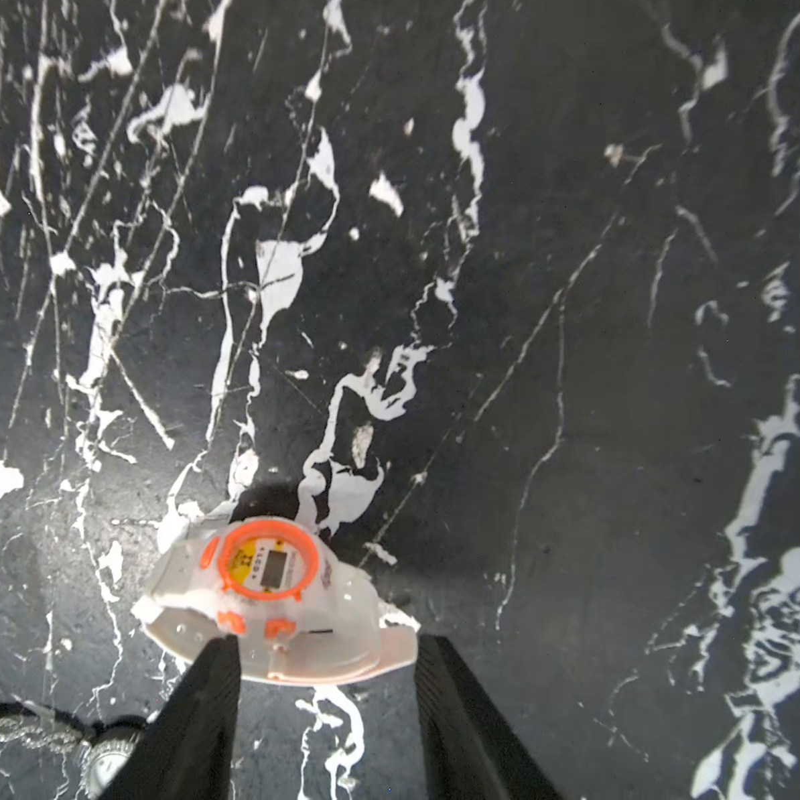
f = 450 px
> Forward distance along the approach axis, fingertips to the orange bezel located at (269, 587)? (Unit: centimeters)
For the fingertips to be even with the orange bezel located at (269, 587), the arm must advance 1.5 cm.
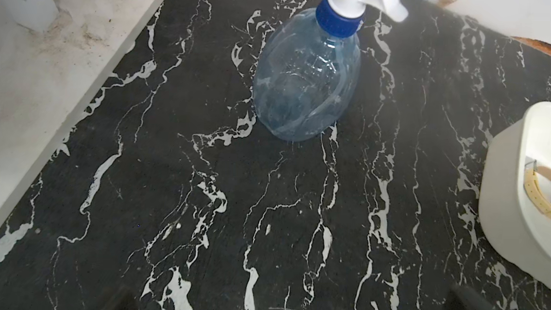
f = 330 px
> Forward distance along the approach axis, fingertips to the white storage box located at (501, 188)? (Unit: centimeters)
For the fingertips to be even with the white storage box located at (501, 188), the arm must advance 18.3 cm.
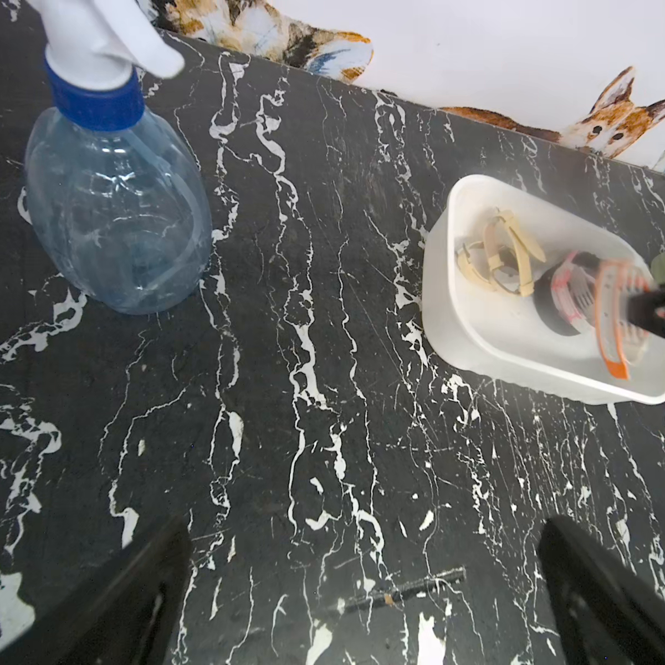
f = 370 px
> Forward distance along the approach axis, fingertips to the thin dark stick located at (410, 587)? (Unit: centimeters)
For the fingertips to be even with the thin dark stick located at (410, 587), the arm must advance 8.6 cm.
